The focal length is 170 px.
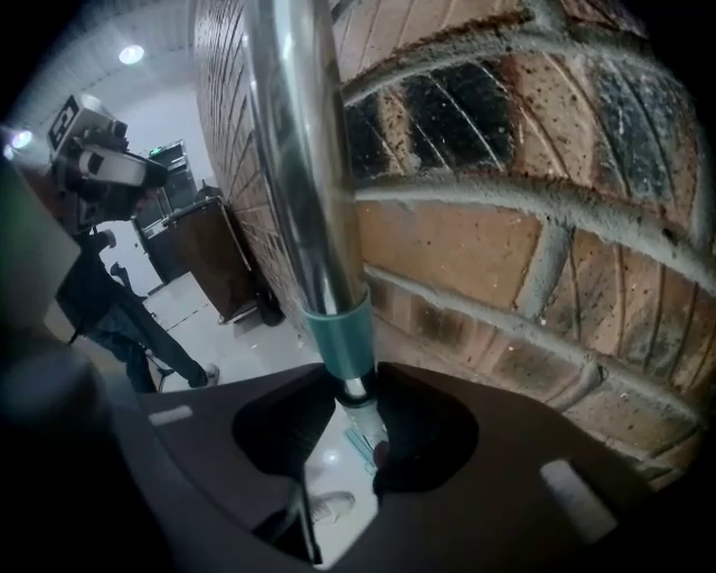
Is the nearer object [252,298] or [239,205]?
[239,205]

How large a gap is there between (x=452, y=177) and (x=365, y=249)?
8.2 cm

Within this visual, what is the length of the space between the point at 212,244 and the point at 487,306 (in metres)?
1.46

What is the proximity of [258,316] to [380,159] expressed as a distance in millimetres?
1649

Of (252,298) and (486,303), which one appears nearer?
(486,303)

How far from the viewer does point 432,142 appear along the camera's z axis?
0.06 m

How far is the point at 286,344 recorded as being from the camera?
120.4 centimetres

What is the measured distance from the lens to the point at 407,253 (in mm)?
102

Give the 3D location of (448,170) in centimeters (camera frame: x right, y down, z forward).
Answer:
(3.8, -4.8, 6.0)

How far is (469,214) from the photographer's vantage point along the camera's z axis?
64 millimetres

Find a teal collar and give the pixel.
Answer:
(341, 336)

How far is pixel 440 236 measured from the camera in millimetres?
80

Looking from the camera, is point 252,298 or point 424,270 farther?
point 252,298

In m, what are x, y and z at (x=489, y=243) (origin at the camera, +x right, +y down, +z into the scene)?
(0.057, -0.017, 0.063)

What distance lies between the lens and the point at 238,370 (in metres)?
1.10

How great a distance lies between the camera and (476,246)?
6.8cm

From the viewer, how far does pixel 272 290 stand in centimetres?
125.9

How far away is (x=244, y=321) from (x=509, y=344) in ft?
5.87
